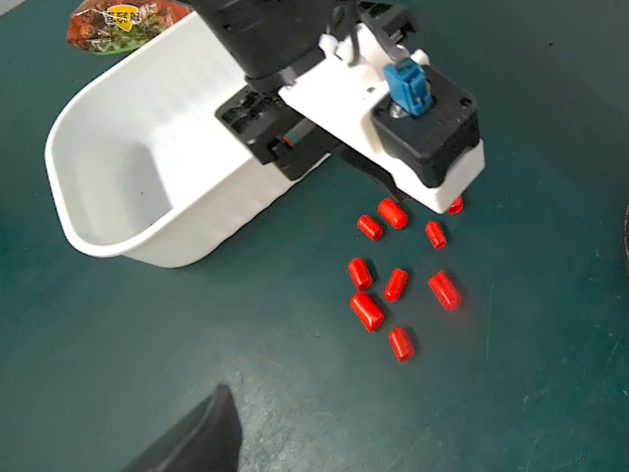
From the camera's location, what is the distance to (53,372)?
1.398ft

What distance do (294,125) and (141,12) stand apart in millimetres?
328

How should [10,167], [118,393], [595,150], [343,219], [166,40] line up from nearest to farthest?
[595,150] < [343,219] < [118,393] < [166,40] < [10,167]

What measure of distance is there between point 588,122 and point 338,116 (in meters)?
0.22

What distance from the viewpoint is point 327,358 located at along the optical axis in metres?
0.34

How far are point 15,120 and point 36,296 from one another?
21.5cm

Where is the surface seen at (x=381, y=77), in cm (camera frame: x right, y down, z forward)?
(2.9, -6.6, 20.5)

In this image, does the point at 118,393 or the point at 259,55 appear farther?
the point at 118,393

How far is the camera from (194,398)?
0.37 meters

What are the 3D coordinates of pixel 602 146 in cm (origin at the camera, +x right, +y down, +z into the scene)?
(20.7, -5.8, 30.0)

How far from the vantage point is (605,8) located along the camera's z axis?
339 mm

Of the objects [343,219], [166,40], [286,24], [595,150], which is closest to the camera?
[286,24]

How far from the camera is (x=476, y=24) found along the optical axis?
1.281ft

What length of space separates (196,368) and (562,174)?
0.28 metres

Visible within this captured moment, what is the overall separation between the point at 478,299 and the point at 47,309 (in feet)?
1.11

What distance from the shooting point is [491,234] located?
31.6 cm

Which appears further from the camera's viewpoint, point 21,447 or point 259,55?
point 21,447

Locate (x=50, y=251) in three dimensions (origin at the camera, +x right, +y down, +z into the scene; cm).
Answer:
(-20.8, 0.6, 48.1)

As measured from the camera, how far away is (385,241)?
13.75 inches

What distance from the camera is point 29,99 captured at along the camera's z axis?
1.951 ft

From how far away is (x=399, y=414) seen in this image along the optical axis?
302 millimetres

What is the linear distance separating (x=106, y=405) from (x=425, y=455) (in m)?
0.22

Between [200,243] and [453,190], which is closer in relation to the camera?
[453,190]
